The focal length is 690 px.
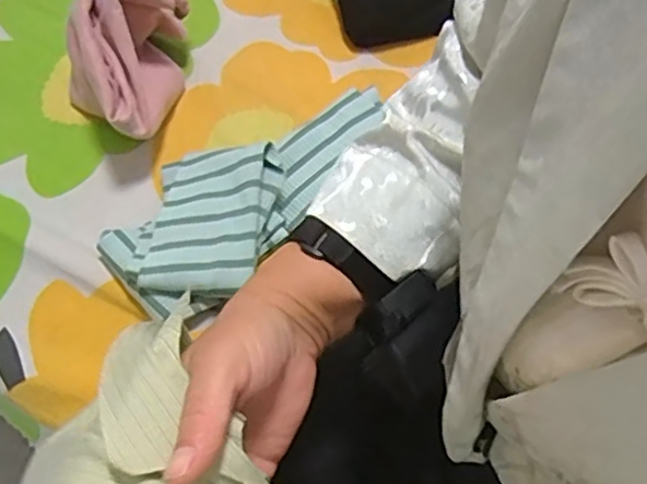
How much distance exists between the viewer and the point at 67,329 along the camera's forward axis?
596 mm

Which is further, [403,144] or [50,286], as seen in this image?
[50,286]

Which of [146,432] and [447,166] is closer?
[146,432]

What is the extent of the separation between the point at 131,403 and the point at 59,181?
17.36 inches

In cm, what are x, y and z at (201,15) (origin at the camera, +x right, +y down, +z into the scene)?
(-13.3, -24.6, 74.1)

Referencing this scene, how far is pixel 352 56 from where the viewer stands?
77.6 cm

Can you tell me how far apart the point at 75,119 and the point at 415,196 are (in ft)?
1.586

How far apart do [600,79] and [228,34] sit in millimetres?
601

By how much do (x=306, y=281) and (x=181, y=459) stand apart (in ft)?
0.378

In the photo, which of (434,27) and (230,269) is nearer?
(230,269)

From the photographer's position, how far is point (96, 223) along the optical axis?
0.649 metres

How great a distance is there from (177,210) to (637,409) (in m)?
0.462

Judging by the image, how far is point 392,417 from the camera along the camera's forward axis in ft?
1.375

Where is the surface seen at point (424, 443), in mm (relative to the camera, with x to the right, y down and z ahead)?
(60, 120, 415)

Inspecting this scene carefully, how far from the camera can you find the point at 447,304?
0.354 m

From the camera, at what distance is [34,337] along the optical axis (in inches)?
23.57

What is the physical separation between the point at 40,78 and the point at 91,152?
0.132 meters

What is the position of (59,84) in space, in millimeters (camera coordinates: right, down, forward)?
(-287, -171, 733)

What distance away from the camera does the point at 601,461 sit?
23.6cm

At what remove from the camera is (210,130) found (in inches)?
28.18

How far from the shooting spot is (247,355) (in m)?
0.298

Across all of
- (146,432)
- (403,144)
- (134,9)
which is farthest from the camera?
(134,9)

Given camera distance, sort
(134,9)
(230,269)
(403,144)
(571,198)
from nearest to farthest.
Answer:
(571,198)
(403,144)
(230,269)
(134,9)
